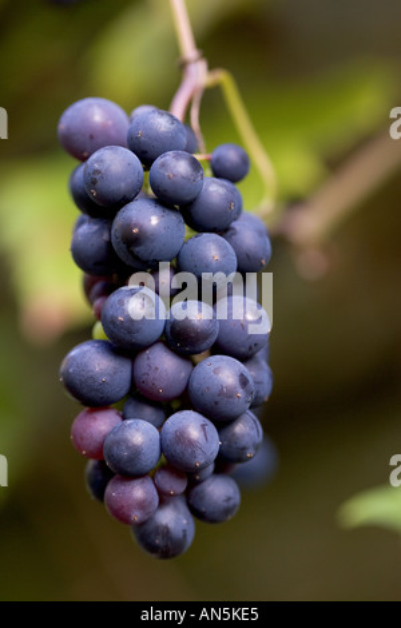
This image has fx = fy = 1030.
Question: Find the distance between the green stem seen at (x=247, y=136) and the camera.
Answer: The depth is 12.0 inches.

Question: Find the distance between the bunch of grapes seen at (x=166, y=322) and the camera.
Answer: The depth is 8.3 inches.

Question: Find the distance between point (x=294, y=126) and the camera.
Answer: The depth is 15.2 inches.

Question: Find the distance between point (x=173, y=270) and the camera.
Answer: The depth is 8.5 inches.

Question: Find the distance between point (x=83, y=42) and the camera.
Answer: The depth is 16.0 inches.

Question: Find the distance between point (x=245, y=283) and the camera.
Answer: The depth is 9.1 inches.

